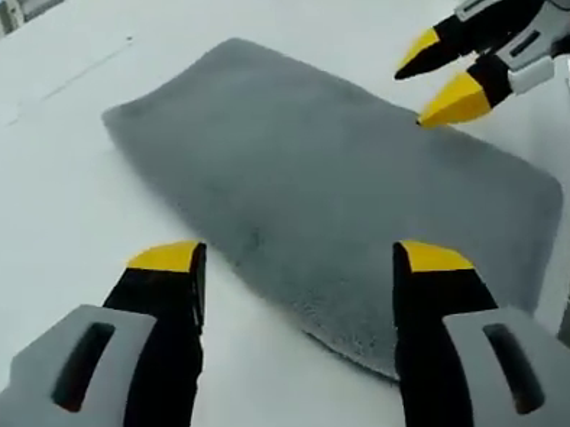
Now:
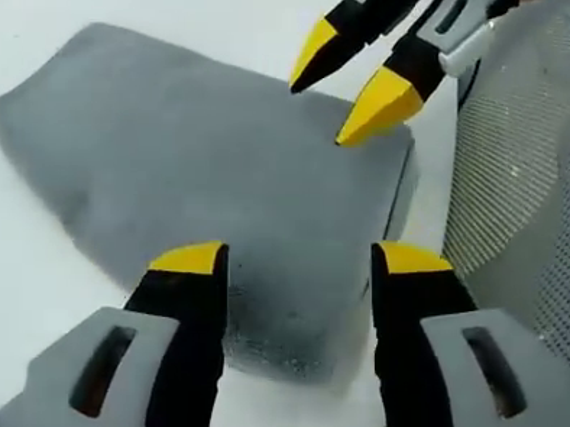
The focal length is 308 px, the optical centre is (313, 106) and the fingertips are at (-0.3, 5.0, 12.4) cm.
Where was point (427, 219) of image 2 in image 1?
[563, 252]
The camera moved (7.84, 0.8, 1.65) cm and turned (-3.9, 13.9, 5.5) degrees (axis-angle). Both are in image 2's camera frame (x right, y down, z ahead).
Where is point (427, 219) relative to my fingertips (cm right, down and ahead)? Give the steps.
Match in image 1: (563, 252)
Lens distortion: too large to triangulate
Estimated depth: about 18.0 cm
Right of the camera: about 7.4 cm
Down from the camera: about 7.3 cm
From the fingertips = (right, down, depth) - fingertips = (7.4, 7.3, 18.0) - (-0.3, 5.0, 12.4) = (7.7, 2.3, 5.6) cm
If I closed now, would that point be between the fingertips? no
